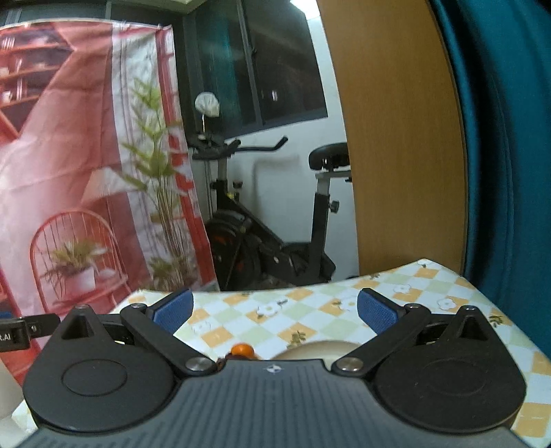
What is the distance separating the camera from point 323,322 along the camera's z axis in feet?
1.549

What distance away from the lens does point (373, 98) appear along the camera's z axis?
22.20 inches

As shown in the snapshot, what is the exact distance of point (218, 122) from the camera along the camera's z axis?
1.777 meters

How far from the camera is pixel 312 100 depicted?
132.6cm

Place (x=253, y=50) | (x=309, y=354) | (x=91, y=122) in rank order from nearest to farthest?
(x=309, y=354)
(x=91, y=122)
(x=253, y=50)

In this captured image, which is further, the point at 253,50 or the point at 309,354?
the point at 253,50

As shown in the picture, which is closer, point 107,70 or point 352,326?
point 352,326

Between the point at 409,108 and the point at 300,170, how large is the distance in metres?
0.899

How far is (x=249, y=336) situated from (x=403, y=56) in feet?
2.429

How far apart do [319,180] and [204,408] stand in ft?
3.480

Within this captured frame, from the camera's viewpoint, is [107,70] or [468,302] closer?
[468,302]

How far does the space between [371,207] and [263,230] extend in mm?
705

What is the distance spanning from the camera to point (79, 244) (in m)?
0.807

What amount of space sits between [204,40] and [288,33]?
85.2 centimetres

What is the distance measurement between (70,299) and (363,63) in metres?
1.285

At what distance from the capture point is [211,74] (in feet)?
5.658

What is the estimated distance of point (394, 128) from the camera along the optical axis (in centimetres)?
56.1

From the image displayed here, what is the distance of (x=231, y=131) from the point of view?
5.725 feet

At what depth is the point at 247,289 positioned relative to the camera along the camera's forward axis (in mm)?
1472

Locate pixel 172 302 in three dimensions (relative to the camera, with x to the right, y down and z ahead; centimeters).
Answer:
(-4.5, 3.3, 10.5)

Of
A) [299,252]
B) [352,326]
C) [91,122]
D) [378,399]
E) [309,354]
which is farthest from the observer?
[299,252]

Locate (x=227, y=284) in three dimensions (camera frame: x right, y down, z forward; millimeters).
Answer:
(-286, 347, 1514)

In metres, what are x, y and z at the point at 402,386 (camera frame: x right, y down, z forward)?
(0.028, 0.035, 0.044)
